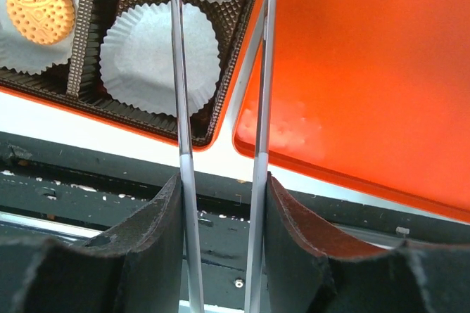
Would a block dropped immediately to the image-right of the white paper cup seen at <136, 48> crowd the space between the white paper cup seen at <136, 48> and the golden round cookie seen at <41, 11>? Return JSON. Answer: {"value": "no"}
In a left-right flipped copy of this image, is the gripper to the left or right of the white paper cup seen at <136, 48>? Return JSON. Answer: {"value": "left"}
